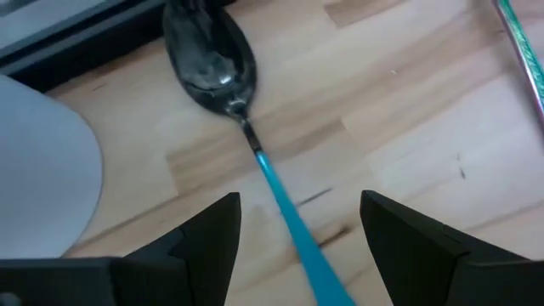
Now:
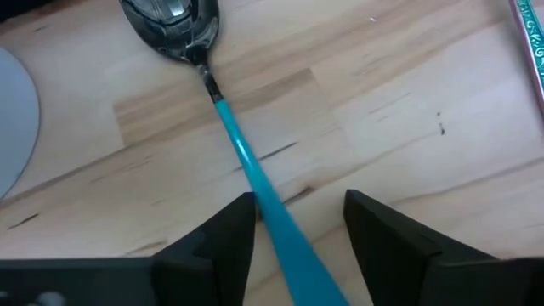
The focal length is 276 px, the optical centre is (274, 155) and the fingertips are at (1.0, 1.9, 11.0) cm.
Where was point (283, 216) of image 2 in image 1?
[315, 251]
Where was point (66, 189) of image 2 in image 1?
[131, 232]
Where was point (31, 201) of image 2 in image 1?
[101, 243]
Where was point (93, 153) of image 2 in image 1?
[152, 200]
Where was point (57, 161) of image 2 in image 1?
[121, 207]
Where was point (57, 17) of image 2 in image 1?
[114, 76]
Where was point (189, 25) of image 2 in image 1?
[231, 87]
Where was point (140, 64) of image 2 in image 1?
[188, 118]
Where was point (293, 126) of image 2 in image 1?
[327, 173]
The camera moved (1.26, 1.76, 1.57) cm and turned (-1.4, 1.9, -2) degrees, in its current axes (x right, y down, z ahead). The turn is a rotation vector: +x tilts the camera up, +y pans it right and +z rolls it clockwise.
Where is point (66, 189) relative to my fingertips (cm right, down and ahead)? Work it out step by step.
Match in image 1: (131, 232)
Lens distortion: small
With the camera's turn undone = (131, 232) rotated by (1.4, -1.9, 2) degrees = (118, 221)
Disparity in x = 118 − 66 = 52 px
Pixels from centre = 118 − 274 = -156 px
Depth = (focal length × move right − pixels from centre × move ahead) / disparity = (276 × 1.26 − (-156) × 1.57) / 52 = (347.76 − (-244.92)) / 52 = 592.68 / 52 = 11.4 cm
Right of the camera = (x − centre x) × depth / focal length = (66 − 274) × 11.4 / 276 = -8.6 cm
Down from the camera = (y − centre y) × depth / focal length = (189 − 155) × 11.4 / 276 = 1.4 cm
From the fingertips = (right, down, depth) − fingertips = (-8.6, 1.4, 11.4) − (1.0, 1.9, 11.0) = (-9.6, -0.5, 0.4) cm
Is that point where the fingertips would close? no
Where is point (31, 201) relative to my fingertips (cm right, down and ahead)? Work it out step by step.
Match in image 1: (101, 243)
Lens distortion: small
With the camera's turn undone = (101, 243) rotated by (1.4, -1.9, 2) degrees = (86, 231)
Disparity in x = 86 − 31 = 55 px
Pixels from centre = 86 − 274 = -188 px
Depth = (focal length × move right − pixels from centre × move ahead) / disparity = (276 × 1.26 − (-188) × 1.57) / 55 = (347.76 − (-295.16)) / 55 = 642.92 / 55 = 11.7 cm
Right of the camera ≈ -10.5 cm
Down from the camera ≈ 2.0 cm
From the fingertips = (right, down, depth) − fingertips = (-10.5, 2.0, 11.7) − (1.0, 1.9, 11.0) = (-11.5, 0.1, 0.7) cm
Is that point where the fingertips would close? no
